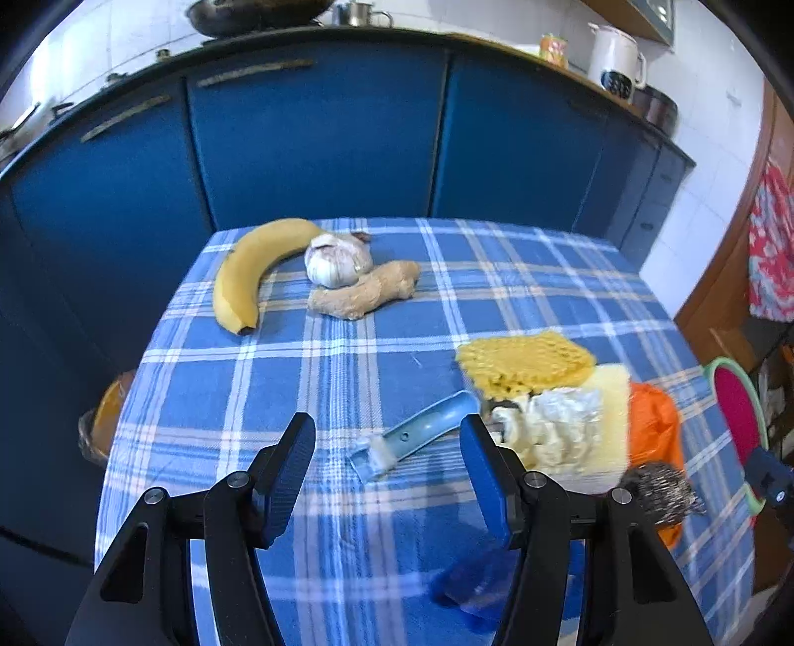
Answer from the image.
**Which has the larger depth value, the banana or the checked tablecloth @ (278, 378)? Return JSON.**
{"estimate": "banana"}

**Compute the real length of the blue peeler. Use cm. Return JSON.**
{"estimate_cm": 7.7}

